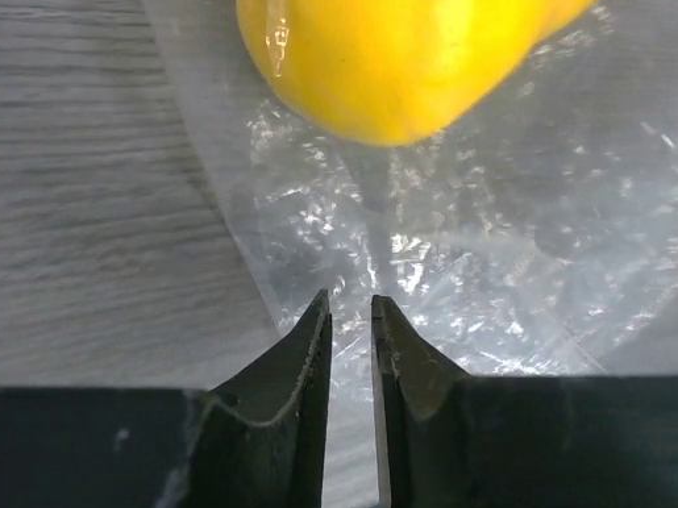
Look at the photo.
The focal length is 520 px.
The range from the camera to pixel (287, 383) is 8 cm.
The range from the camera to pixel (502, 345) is 21 cm.
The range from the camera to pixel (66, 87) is 12 cm.
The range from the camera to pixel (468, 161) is 18 cm.
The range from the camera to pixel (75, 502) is 3 cm.
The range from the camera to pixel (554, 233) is 20 cm.
